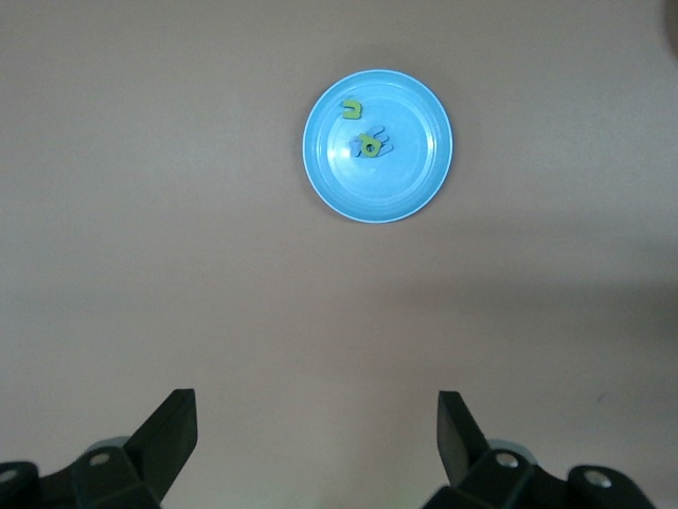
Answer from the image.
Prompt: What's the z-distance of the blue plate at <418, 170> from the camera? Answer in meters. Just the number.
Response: 0.563

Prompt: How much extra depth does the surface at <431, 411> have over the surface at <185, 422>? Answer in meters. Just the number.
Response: 0.491

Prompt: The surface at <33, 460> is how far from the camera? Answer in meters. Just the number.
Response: 0.687

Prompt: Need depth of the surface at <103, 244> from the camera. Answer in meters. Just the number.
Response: 0.615

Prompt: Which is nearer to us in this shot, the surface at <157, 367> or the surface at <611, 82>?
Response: surface at <611, 82>

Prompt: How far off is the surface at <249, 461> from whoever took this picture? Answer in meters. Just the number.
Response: 0.666

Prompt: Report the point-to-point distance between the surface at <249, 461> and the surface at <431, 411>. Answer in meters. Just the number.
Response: 0.306

